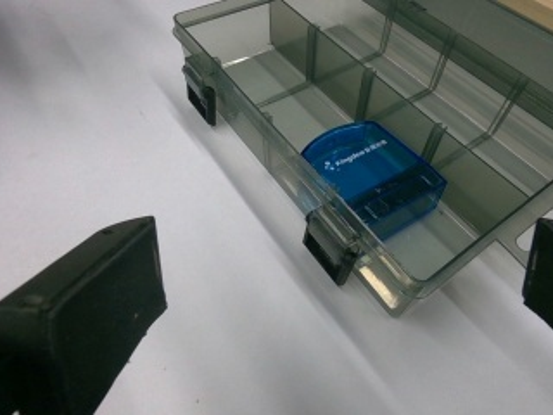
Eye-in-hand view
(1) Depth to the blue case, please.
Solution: 17.3 cm
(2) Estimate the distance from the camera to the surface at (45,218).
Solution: 19.1 cm
